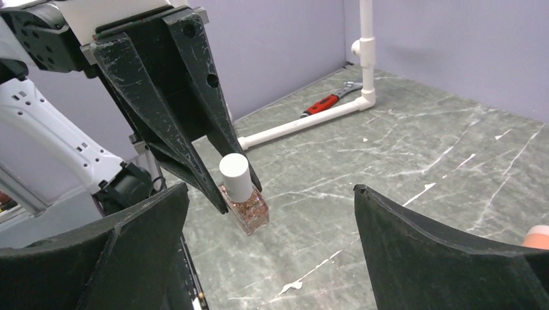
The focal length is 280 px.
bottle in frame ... 1
